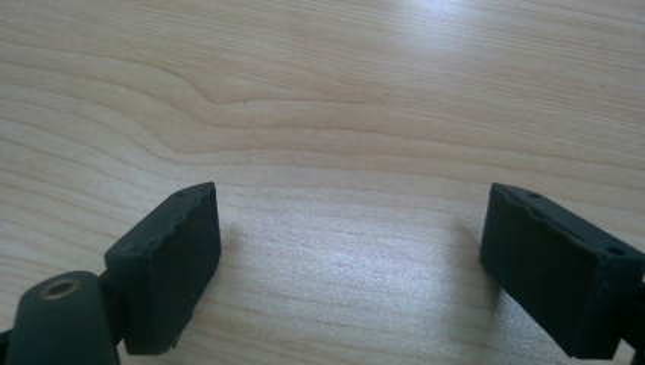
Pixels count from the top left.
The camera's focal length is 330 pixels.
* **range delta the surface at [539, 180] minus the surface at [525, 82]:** -2.0 cm
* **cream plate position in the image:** no cream plate in view
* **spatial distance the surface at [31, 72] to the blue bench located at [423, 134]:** not found
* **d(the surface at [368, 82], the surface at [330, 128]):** 2.8 cm
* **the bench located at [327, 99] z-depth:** 13.2 cm
